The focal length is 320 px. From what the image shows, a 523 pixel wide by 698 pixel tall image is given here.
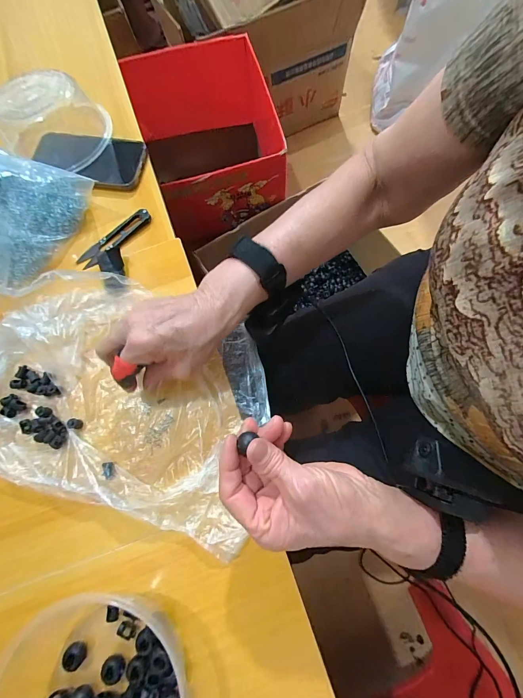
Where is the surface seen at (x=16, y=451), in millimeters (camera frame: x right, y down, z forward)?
(-242, 101, 313)

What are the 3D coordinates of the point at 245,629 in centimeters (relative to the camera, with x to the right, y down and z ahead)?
(-1.4, 23.8, 26.9)

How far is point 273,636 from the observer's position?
26.6cm

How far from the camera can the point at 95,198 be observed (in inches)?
15.83

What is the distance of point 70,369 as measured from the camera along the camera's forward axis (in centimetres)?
33.8

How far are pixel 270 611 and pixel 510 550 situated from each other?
7.59 inches

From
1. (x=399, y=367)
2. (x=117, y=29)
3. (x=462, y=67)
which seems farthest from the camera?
(x=117, y=29)

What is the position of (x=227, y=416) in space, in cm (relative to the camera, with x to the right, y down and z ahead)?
(-3.4, 6.7, 31.4)

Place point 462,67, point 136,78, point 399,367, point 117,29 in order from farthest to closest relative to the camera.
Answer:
1. point 117,29
2. point 136,78
3. point 399,367
4. point 462,67

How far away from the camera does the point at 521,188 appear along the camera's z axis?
16.4 cm

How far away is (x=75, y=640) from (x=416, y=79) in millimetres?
1354

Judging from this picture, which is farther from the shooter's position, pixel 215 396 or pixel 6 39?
pixel 6 39

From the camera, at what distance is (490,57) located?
0.605 feet

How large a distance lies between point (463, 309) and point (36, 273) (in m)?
0.433

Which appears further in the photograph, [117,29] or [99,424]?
[117,29]

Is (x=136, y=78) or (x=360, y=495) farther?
(x=136, y=78)

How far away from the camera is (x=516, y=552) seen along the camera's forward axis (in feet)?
0.703

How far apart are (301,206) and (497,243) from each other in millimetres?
174

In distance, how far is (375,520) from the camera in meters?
0.208

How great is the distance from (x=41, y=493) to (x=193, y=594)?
0.172 metres

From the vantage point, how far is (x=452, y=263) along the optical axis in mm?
204

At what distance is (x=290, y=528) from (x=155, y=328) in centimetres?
17.8

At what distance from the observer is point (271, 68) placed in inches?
33.79
